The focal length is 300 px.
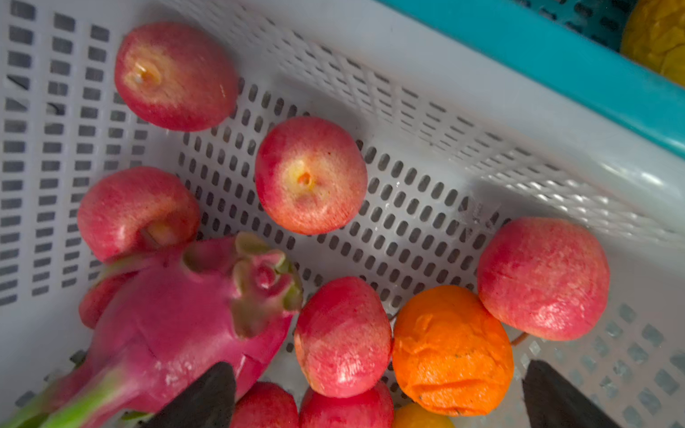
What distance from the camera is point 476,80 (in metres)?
0.079

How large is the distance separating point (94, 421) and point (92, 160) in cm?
13.4

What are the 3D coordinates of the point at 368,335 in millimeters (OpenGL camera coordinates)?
(15, -61, -165)

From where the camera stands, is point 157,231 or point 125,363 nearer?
point 125,363

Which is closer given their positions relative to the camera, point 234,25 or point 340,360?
point 234,25

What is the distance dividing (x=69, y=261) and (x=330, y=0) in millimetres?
239

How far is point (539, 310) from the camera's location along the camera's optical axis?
5.06 inches

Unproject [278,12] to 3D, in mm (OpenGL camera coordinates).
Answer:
(-18, 56, -92)

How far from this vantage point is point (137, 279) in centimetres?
17.3

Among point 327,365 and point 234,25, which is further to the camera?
point 327,365

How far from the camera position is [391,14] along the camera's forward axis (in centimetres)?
8.0

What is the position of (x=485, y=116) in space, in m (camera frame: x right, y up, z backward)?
(0.041, 0.026, -0.082)

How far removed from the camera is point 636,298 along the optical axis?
0.127 m

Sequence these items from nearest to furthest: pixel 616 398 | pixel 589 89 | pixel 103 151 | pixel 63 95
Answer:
pixel 589 89 < pixel 616 398 < pixel 63 95 < pixel 103 151

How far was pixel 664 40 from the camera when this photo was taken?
0.353ft

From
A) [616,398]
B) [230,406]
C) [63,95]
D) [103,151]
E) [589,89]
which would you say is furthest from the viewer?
[103,151]

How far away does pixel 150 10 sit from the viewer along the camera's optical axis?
172 millimetres

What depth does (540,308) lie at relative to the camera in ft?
0.421

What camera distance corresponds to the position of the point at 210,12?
13.8cm

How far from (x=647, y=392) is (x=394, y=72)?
160mm

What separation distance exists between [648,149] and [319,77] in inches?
4.88

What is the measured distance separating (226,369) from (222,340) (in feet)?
0.232
